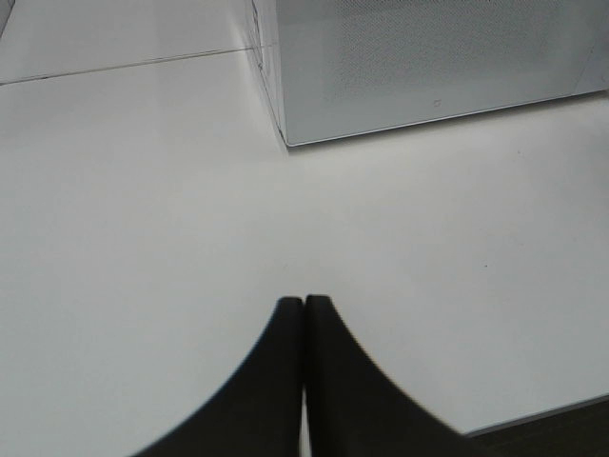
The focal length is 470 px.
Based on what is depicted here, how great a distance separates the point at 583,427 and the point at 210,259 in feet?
1.027

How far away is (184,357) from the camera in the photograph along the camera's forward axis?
1.208 feet

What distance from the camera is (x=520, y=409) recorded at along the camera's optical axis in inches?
13.13

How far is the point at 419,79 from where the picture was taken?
47.5 centimetres

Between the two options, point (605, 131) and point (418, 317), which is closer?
point (418, 317)

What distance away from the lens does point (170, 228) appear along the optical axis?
453 millimetres

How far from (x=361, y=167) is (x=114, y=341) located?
28.4 centimetres

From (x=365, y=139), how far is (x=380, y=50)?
10.9 cm

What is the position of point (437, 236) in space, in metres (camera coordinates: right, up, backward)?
(0.124, -0.026, -0.432)

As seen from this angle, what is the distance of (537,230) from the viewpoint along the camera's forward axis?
0.431 meters

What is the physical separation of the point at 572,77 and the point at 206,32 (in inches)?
18.78

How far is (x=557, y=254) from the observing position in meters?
0.415

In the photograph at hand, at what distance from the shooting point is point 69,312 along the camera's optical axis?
1.305ft

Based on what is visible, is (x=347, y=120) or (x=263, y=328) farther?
(x=347, y=120)

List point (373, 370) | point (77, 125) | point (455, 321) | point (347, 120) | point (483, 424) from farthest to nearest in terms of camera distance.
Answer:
point (77, 125) > point (347, 120) > point (455, 321) > point (483, 424) > point (373, 370)

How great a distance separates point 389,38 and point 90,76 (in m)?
0.408

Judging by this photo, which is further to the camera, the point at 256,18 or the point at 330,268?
the point at 256,18

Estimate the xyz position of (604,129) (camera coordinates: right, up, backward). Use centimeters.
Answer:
(32.8, 8.5, -51.6)

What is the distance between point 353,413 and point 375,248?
14.29 inches

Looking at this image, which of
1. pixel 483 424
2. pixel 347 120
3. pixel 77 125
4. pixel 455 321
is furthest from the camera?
pixel 77 125

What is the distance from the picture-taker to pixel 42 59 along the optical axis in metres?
0.656

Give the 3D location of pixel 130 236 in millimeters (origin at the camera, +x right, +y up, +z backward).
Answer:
(-163, -27, -448)

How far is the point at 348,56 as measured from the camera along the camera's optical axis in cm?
43.6
